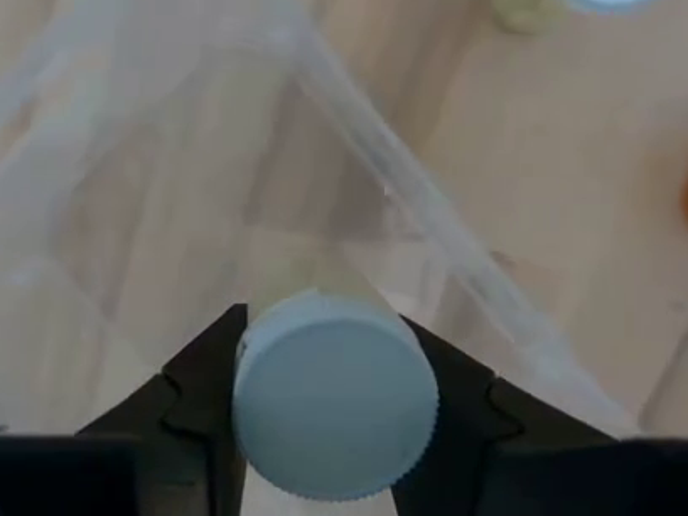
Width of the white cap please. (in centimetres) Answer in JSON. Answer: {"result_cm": 2.6}
